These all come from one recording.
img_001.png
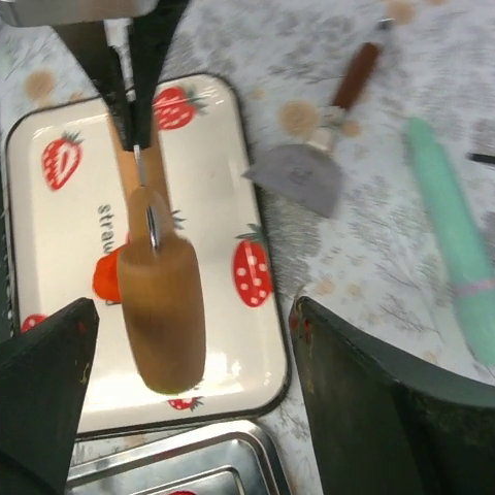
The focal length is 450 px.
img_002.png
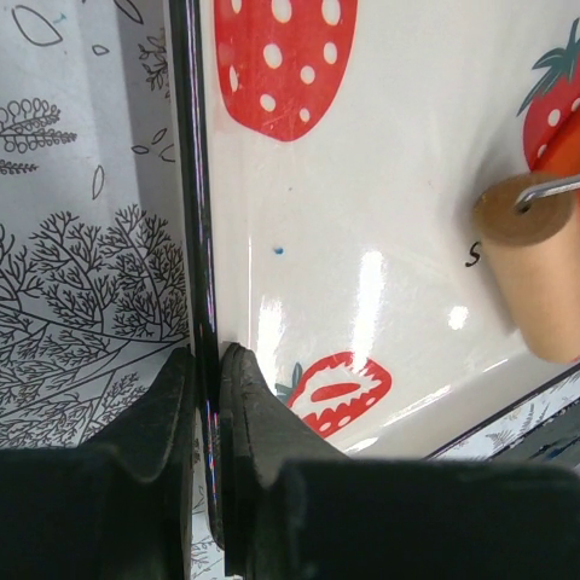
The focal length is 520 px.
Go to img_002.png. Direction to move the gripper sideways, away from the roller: left.
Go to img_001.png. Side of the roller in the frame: left.
